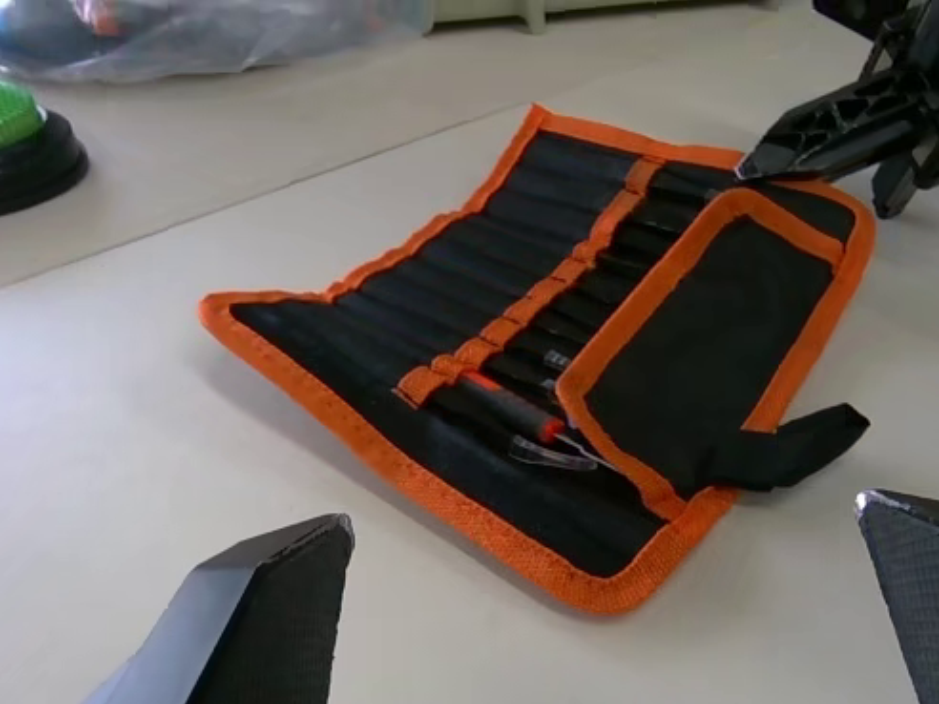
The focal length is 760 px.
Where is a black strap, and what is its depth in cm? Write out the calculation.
Pixel: (756, 460)
Opposite edges: (780, 428), (795, 484)
Span in the image = √((795 − 780)² + (484 − 428)²) = 58 px
Actual span ≈ 1.8 cm
Depth = focal length × actual span / span in the image = 760 × 1.8 / 58 = 23.6 cm
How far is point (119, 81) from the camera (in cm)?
46.7
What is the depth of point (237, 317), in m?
0.239
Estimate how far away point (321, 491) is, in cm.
23.5
